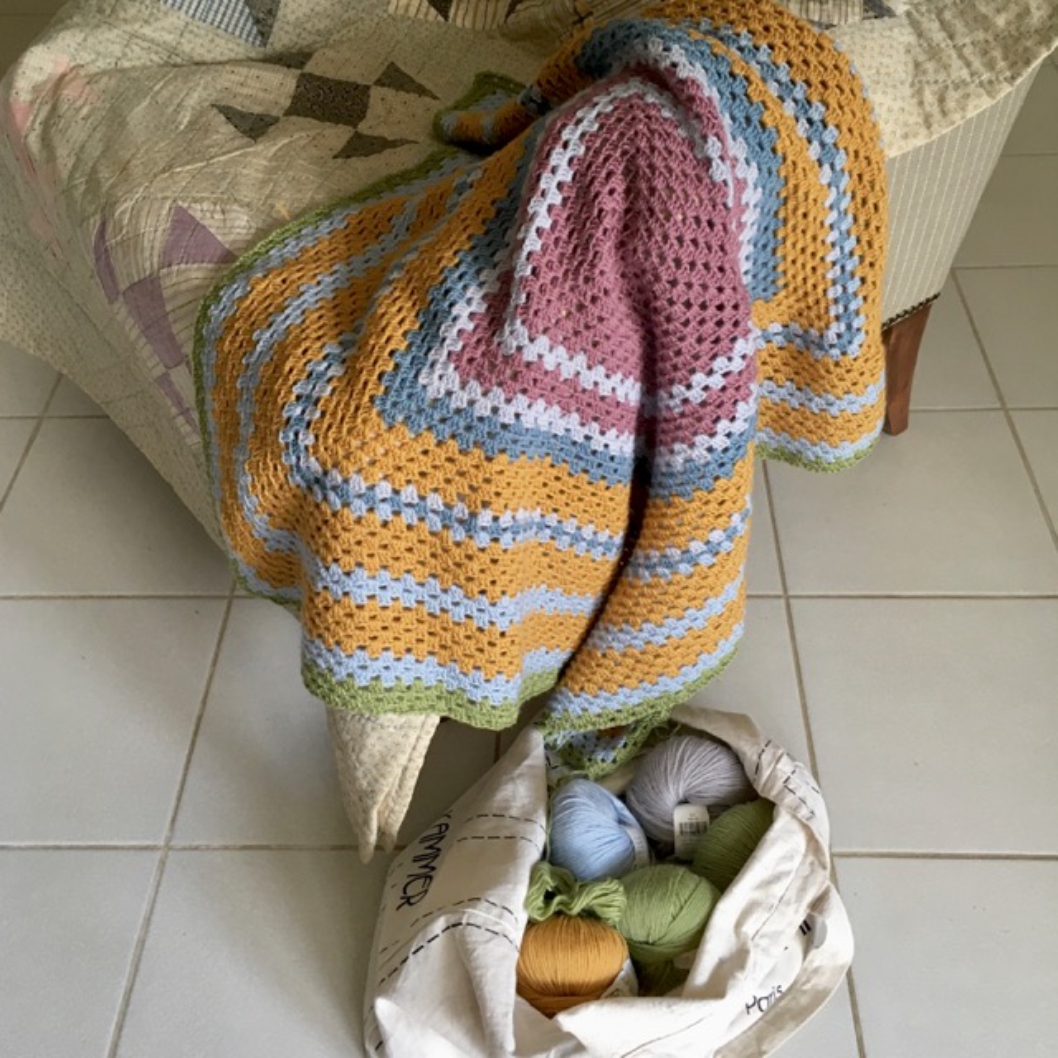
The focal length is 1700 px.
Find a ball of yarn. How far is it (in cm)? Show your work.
Pixel: (685, 781)
Opposite edges: (629, 802), (739, 761)
Apparent size = sqrt((739 - 629)**2 + (802 - 761)**2) = 117 px
Actual size ~ 9.2 cm
Distance from the camera = focal length * actual size / apparent size = 1700 * 9.2 / 117 = 133.7 cm
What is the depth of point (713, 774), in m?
1.317
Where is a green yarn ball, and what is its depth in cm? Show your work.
Pixel: (665, 915)
Opposite edges: (647, 967), (681, 867)
Apparent size = sqrt((681 - 647)**2 + (967 - 867)**2) = 106 px
Actual size ~ 7.7 cm
Distance from the camera = focal length * actual size / apparent size = 1700 * 7.7 / 106 = 123.5 cm
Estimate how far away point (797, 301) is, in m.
1.131
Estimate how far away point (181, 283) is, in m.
1.270
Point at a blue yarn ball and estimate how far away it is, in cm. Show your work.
Pixel: (590, 832)
Opposite edges: (564, 784), (617, 876)
Apparent size = sqrt((617 - 564)**2 + (876 - 784)**2) = 106 px
Actual size ~ 8.1 cm
Distance from the camera = focal length * actual size / apparent size = 1700 * 8.1 / 106 = 129.9 cm
